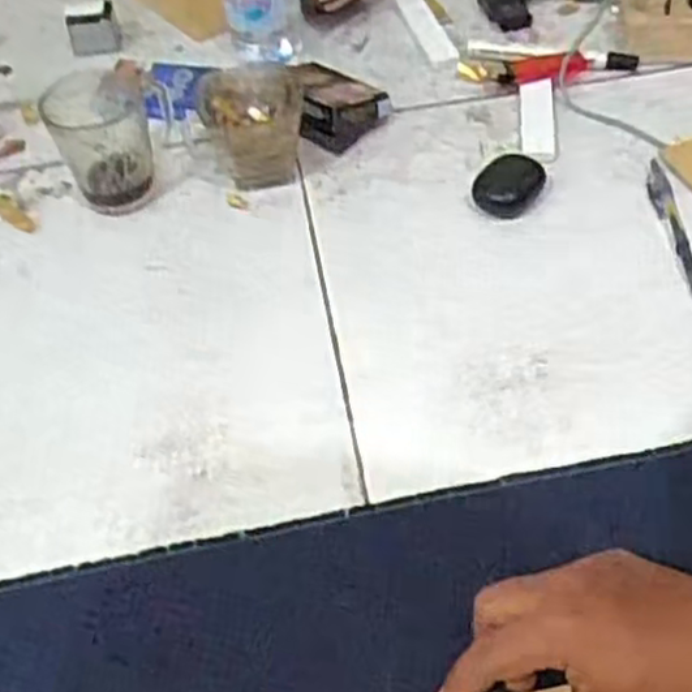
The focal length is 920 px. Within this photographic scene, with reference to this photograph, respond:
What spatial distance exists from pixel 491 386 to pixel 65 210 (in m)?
0.365

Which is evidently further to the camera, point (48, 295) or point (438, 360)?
point (48, 295)

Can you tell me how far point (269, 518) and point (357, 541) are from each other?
0.174 feet

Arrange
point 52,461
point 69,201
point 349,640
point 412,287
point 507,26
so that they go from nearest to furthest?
point 349,640 < point 52,461 < point 412,287 < point 69,201 < point 507,26

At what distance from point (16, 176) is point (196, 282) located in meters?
0.206

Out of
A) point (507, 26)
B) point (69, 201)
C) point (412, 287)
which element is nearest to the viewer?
point (412, 287)

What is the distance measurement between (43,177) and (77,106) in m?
0.070

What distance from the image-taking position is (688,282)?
24.16 inches

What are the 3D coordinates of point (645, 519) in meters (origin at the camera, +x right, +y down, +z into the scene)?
(0.172, 0.100, 0.518)

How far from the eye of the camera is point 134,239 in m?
0.691

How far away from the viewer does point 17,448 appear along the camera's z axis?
22.64 inches

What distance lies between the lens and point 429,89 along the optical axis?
79.3cm

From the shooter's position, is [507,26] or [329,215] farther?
[507,26]

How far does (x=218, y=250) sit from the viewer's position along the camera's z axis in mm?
687

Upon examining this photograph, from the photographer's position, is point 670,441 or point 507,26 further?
point 507,26

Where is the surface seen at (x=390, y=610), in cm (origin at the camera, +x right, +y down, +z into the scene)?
(2.5, 14.8, 50.5)

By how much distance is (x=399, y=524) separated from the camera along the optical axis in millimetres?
521

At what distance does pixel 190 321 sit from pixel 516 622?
0.331 meters

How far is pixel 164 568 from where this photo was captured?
51.0 cm

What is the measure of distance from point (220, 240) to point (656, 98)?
0.378 meters

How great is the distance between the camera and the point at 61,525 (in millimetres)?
534

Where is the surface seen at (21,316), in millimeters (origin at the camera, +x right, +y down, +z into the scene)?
(-227, -21, 651)

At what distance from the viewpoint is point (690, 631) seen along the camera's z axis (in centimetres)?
38.1
